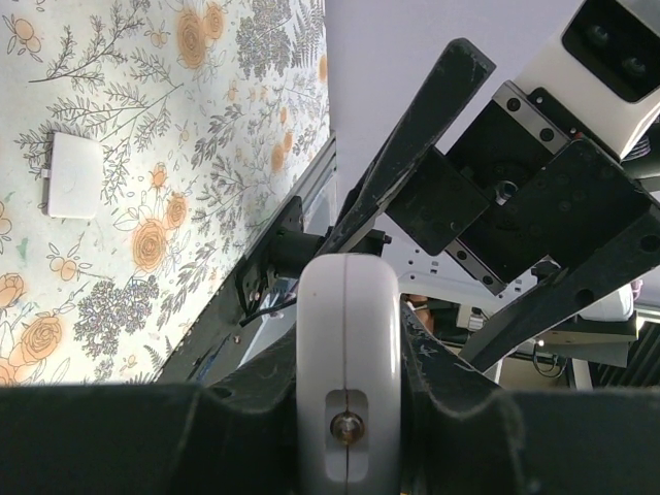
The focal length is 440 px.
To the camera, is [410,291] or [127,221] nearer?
[127,221]

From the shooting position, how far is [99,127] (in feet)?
0.979

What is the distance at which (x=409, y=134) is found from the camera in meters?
0.190

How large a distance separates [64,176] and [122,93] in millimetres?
76

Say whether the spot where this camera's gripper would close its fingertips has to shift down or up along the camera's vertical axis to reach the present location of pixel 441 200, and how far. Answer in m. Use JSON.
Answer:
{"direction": "up", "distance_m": 0.044}

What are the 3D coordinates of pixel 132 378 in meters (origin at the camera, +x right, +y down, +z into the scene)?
(-0.156, 0.105, 0.365)

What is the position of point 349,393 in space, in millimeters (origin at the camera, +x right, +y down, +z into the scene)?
(3, 22, 67)

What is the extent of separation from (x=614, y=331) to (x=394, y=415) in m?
0.498

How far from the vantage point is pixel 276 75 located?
547 mm

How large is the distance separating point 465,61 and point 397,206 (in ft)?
0.274

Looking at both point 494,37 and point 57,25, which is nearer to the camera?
point 57,25

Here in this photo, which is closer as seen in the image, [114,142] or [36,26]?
[36,26]

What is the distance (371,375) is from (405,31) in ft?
2.368

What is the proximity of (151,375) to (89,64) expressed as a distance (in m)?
0.245

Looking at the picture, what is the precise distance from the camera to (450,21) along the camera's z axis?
658 millimetres

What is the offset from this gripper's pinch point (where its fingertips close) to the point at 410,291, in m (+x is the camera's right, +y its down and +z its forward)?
(0.087, 0.033, 0.381)

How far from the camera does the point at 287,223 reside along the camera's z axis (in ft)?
2.057

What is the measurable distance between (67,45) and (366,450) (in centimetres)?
29.3

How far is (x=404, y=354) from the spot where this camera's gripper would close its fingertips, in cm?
5.4

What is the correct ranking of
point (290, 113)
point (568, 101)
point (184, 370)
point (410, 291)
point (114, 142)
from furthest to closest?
point (290, 113) > point (410, 291) > point (184, 370) > point (114, 142) > point (568, 101)

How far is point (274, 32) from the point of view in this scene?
0.526 meters

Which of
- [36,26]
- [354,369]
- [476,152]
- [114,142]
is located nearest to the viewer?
[354,369]

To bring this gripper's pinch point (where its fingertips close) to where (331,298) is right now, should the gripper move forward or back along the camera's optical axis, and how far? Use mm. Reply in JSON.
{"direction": "back", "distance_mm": 81}

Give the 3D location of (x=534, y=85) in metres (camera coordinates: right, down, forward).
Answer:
(0.091, -0.072, 0.190)

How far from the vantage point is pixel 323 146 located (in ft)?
2.540

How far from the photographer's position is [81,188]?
285mm

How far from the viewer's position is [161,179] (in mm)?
366
